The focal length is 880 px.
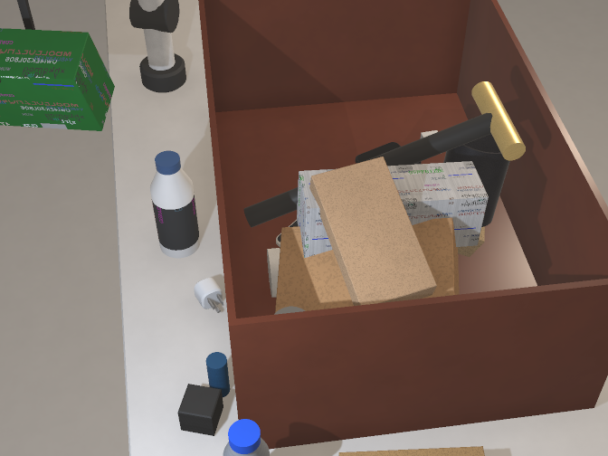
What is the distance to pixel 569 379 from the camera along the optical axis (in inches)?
37.09

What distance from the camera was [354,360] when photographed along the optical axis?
2.833ft

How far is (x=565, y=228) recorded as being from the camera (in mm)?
1005

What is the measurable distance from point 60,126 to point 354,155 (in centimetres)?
45.4

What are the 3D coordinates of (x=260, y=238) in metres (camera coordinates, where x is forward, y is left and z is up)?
(1.177, 0.058, -0.014)

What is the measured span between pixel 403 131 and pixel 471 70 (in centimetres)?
13.5

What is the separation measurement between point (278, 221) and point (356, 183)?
11.57 inches

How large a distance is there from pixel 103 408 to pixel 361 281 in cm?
131.5

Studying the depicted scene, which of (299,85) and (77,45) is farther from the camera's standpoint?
(299,85)

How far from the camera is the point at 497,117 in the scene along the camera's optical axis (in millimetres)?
1004

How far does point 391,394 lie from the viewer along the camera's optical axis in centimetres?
91.5

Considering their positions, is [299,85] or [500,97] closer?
[500,97]

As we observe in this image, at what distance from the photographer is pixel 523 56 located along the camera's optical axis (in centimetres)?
109.6

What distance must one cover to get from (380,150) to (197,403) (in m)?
0.504

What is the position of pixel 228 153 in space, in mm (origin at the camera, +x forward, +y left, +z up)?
(1299, 111, 110)

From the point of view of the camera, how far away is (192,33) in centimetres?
152.7

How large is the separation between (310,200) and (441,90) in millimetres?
538

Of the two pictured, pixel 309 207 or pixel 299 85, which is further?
pixel 299 85

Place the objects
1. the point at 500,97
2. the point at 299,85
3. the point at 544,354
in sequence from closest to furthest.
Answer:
the point at 544,354 < the point at 500,97 < the point at 299,85

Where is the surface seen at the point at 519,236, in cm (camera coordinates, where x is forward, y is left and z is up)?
(116.7, -28.7, -1.1)

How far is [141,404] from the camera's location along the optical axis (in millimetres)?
1000

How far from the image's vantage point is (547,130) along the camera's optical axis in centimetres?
103.1

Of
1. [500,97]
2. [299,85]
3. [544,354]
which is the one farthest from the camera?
[299,85]
